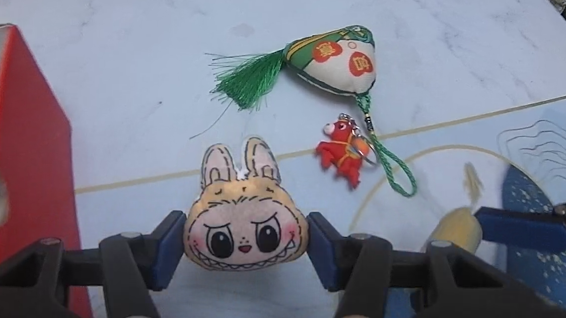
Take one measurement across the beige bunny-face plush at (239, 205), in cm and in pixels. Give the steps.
True span ≈ 4.1 cm
Endpoints: (187, 216), (290, 196)
Span in pixels = sqrt((290 - 187)^2 + (216 - 196)^2) = 105 px
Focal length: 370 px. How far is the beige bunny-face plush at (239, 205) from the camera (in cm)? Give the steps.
Distance = focal length * true span / span in pixels = 370 * 4.1 / 105 = 14.4 cm
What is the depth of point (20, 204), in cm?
14.4
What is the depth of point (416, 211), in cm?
24.7
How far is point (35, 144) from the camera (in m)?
0.180
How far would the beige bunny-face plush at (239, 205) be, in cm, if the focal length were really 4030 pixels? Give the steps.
Distance = focal length * true span / span in pixels = 4030 * 4.1 / 105 = 157.4 cm
